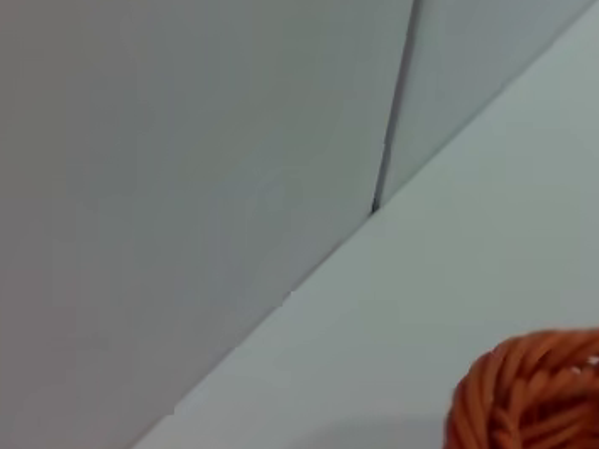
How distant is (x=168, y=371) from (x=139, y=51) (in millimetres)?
130

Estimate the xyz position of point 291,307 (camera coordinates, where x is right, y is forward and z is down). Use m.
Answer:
(-0.003, 0.356, 0.029)

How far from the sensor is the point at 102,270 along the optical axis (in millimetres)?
238

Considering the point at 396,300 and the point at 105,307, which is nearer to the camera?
the point at 105,307

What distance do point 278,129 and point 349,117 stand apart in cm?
4.2

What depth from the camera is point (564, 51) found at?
1.474 feet

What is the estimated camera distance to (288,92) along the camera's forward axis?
265 mm

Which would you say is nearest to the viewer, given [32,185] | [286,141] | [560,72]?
[32,185]

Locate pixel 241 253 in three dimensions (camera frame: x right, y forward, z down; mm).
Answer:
(-17, 299, 8)

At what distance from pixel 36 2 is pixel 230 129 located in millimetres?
87

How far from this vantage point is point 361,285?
366 millimetres

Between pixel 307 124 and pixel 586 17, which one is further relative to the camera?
pixel 586 17

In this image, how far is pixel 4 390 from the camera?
0.23m

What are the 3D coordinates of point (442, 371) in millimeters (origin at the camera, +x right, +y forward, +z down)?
(48, 350, 49)

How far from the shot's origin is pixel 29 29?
17.2 cm

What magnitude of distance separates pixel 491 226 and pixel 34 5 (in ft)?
0.82

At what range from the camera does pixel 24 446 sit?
0.26 m

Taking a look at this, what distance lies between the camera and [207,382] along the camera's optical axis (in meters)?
0.33

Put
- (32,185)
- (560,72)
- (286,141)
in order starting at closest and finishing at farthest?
1. (32,185)
2. (286,141)
3. (560,72)

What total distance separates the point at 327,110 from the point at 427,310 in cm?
10.3

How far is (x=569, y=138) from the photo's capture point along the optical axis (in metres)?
0.42

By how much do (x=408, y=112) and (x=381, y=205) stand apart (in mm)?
47

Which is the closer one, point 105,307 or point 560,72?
point 105,307
